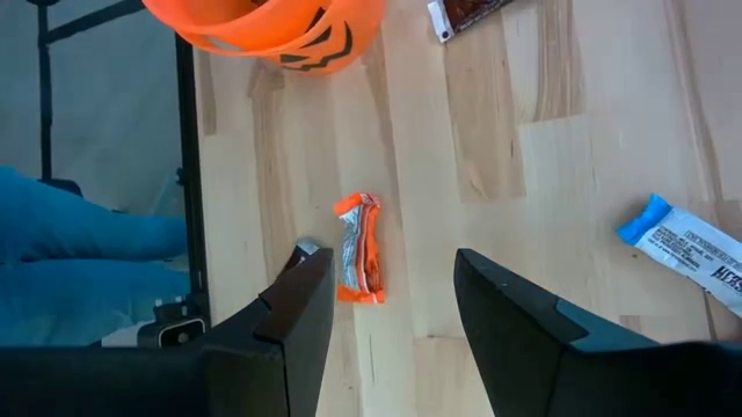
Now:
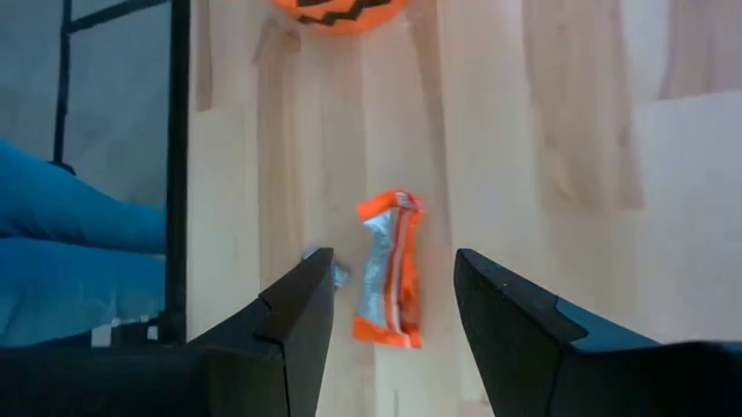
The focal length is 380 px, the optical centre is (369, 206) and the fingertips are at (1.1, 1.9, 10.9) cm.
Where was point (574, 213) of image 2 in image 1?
[483, 202]
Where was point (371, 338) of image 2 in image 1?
[350, 299]
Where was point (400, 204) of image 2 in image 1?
[364, 202]
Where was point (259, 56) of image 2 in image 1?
[251, 91]
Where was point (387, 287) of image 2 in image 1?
[358, 261]
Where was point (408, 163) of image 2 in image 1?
[368, 172]
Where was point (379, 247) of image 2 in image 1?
[351, 233]
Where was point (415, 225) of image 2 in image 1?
[374, 216]
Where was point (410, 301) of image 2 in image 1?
[374, 269]
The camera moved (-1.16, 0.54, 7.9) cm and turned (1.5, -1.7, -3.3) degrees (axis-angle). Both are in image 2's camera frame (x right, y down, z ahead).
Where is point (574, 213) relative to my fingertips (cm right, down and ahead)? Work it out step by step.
In image 1: (483, 202)
Lens distortion: small
Corrected for the turn = (483, 202) rotated by (-1.5, 1.7, 3.3) degrees = (495, 219)
Parallax in x = 495 - 574 = -79 px
Pixels from centre = 495 - 369 = 126 px
Depth = (focal length · move right - pixels from centre · move ahead) / parallax = (380 · (-1.16) - 126 · 7.9) / (-79) = (-440.8 - 995.4) / (-79) = -1436.2 / (-79) = 18.2 cm
Right of the camera ≈ 10.0 cm
Down from the camera ≈ 0.4 cm
From the fingertips = (right, down, depth) - fingertips = (10.0, 0.4, 18.2) - (1.1, 1.9, 10.9) = (8.9, -1.5, 7.3) cm
Between the fingers? no
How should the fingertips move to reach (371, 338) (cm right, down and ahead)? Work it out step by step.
In image 1: (350, 299)
Lens distortion: small
Corrected for the turn = (350, 299) rotated by (-1.5, 1.7, 3.3) degrees = (356, 309)
Parallax in y = 309 - 338 = -29 px
Pixels from centre = 309 - 206 = 103 px
Depth = (focal length · move down - pixels from centre · move ahead) / parallax = (380 · 0.54 - 103 · 7.9) / (-29) = (205.2 - 813.7) / (-29) = -608.5 / (-29) = 21.0 cm
Right of the camera = (x - centre x) · depth / focal length = (371 - 369) · 21.0 / 380 = 0.1 cm
Down from the camera = (y - centre y) · depth / focal length = (338 - 206) · 21.0 / 380 = 7.3 cm
From the fingertips = (right, down, depth) - fingertips = (0.1, 7.3, 21.0) - (1.1, 1.9, 10.9) = (-1.0, 5.4, 10.1) cm
Between the fingers? no
